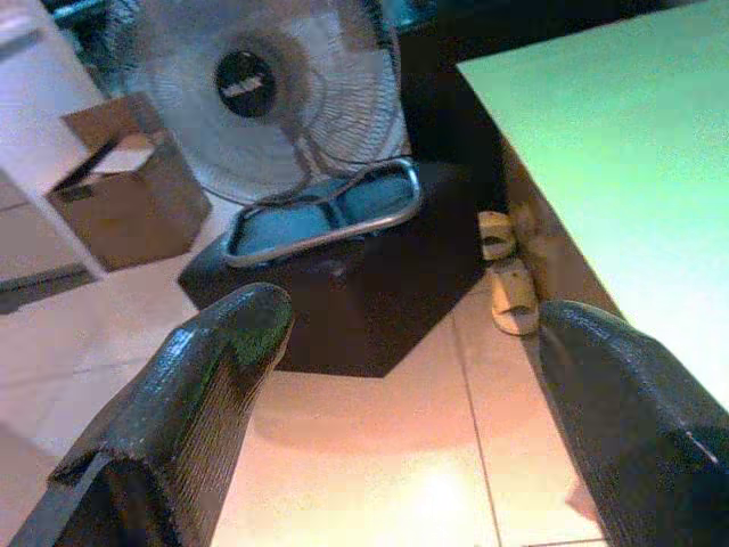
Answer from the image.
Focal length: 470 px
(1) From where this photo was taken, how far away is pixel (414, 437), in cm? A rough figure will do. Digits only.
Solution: 83
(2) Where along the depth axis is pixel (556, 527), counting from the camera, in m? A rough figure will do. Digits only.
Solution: 0.67
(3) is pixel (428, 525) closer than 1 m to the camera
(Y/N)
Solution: Y
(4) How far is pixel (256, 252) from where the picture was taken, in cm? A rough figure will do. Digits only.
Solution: 83
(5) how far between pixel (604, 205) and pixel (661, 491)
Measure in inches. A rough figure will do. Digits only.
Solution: 12
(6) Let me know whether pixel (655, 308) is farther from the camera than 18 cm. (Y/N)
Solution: Y
